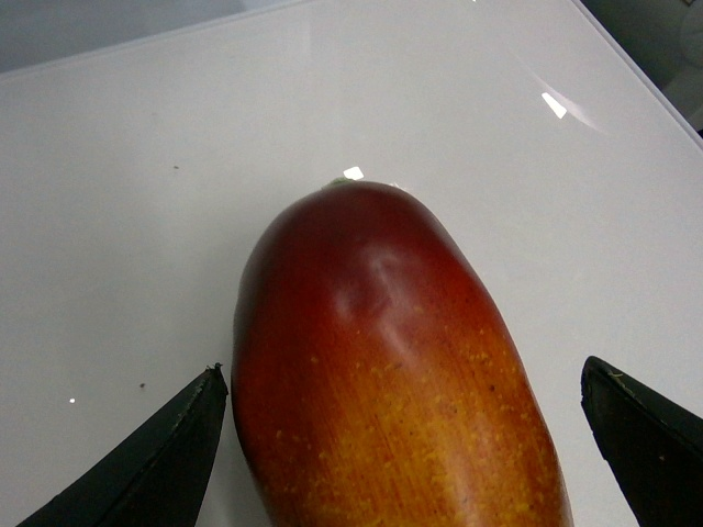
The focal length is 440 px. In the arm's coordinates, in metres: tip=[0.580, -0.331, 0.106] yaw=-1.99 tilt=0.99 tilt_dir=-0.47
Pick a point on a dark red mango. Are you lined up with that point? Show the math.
Dark red mango: pixel (395, 374)
Spot straight below the gripper: (401, 373)
Offset right in the image ≈ -0.005 m
Offset up in the image ≈ -0.007 m
Image right, in the arm's axes = (cos(yaw), sin(yaw)) = (cos(-1.99), sin(-1.99)) = (-0.407, -0.913)
Image up, in the arm's axes = (-sin(yaw), cos(yaw)) = (0.913, -0.407)
Move = offset right × image right + offset up × image up = -0.005 × (-0.407, -0.913) + (-0.007) × (0.913, -0.407) = (-0.004, 0.007) m
New position = tip + move = (0.580, -0.331) + (-0.004, 0.007) = (0.576, -0.324) m
Distance to move = √((-0.004)² + 0.007²) = 0.008 m
Lined up (within 0.02 m)? 0.008 < 0.02, so yes
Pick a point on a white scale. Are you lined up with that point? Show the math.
White scale: pixel (133, 165)
Spot straight below the gripper: (401, 373)
Offset right in the image ≈ -0.089 m
Offset up in the image ≈ 0.083 m
Image right, in the arm's axes = (cos(yaw), sin(yaw)) = (cos(-1.99), sin(-1.99)) = (-0.407, -0.913)
Image up, in the arm's axes = (-sin(yaw), cos(yaw)) = (0.913, -0.407)
Move = offset right × image right + offset up × image up = -0.089 × (-0.407, -0.913) + 0.083 × (0.913, -0.407) = (0.112, 0.047) m
New position = tip + move = (0.580, -0.331) + (0.112, 0.047) = (0.692, -0.284) m
Distance to move = √(0.112² + 0.047²) = 0.121 m
Lined up (within 0.02 m)? 0.121 ≥ 0.02, so no
